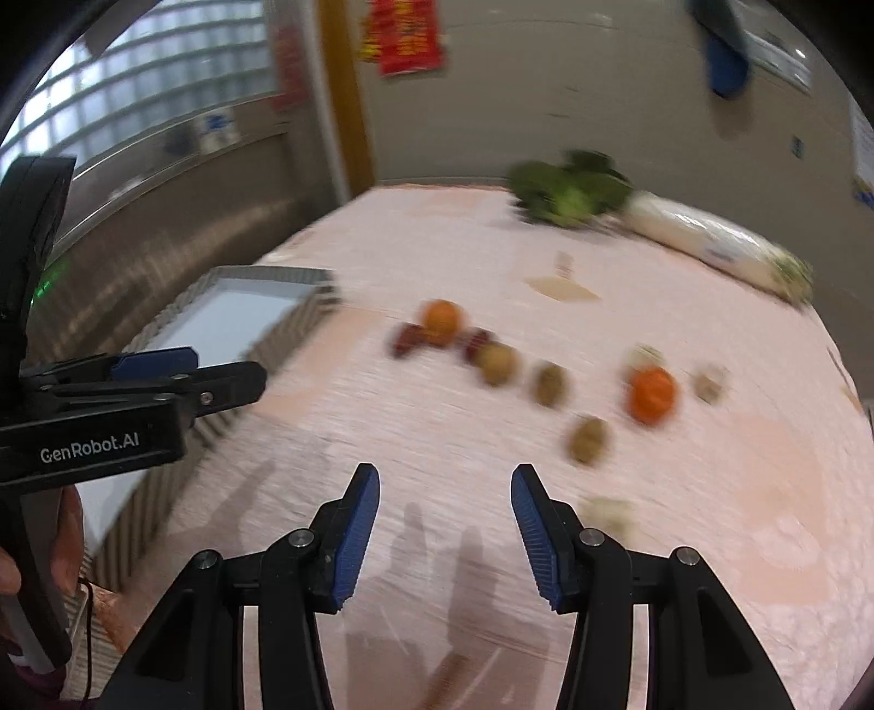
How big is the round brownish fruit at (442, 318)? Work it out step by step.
Physical size: about 3.5 cm
Edge pixels: (438, 347), (445, 300)
Size in pixels = sqrt((445 - 438)^2 + (347 - 300)^2) = 48 px
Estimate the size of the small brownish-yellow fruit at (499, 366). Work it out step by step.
Physical size: about 2.8 cm
Edge pixels: (490, 343), (506, 382)
Size in pixels = sqrt((506 - 490)^2 + (382 - 343)^2) = 42 px
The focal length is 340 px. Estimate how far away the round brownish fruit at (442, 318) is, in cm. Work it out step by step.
Depth = focal length * physical size / size in pixels = 340 * 3.5 / 48 = 24.8 cm
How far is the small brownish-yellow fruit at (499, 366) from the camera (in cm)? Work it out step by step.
Depth = focal length * physical size / size in pixels = 340 * 2.8 / 42 = 22.7 cm
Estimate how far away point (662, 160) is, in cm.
45.8
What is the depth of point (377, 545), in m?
0.156
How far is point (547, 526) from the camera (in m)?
0.081
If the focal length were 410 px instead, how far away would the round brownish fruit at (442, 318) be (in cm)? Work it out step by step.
Depth = focal length * physical size / size in pixels = 410 * 3.5 / 48 = 29.9 cm
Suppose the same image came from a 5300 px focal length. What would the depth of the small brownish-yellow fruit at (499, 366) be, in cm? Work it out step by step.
Depth = focal length * physical size / size in pixels = 5300 * 2.8 / 42 = 353.3 cm
